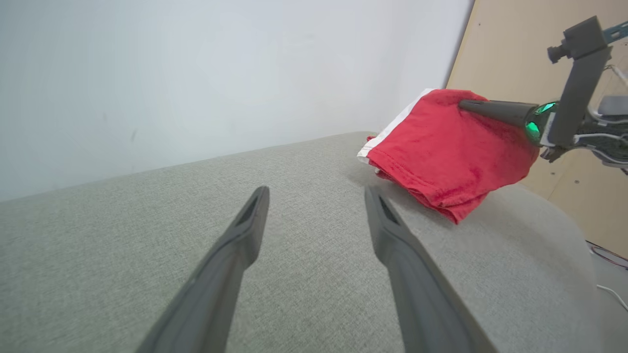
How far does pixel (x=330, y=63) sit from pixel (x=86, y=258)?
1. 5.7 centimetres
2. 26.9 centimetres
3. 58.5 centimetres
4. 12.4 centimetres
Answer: 3
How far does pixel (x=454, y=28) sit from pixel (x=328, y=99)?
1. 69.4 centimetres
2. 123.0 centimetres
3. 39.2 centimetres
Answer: 1
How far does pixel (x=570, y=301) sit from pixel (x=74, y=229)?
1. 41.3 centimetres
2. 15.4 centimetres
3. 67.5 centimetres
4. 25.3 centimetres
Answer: 1
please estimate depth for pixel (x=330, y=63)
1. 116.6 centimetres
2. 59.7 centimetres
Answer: 2
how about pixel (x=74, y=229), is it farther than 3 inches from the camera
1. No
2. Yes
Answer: 2
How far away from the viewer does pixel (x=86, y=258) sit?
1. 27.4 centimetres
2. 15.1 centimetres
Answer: 2
